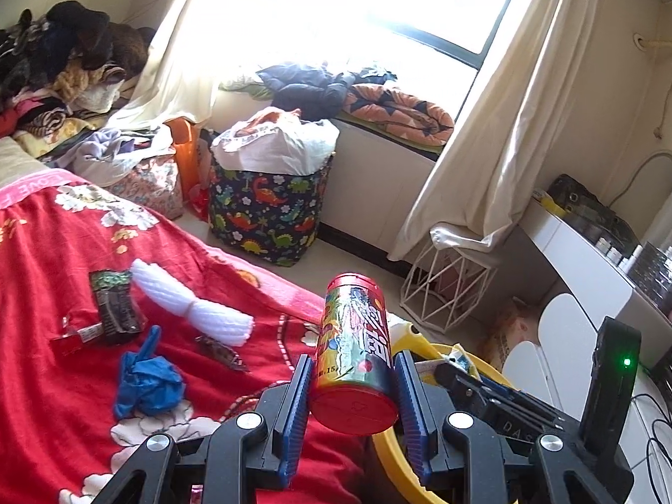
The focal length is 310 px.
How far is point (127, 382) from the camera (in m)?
0.214
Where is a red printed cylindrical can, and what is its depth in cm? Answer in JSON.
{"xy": [355, 360], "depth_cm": 11.3}
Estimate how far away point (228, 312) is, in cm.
30.1
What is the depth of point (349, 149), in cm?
138.7
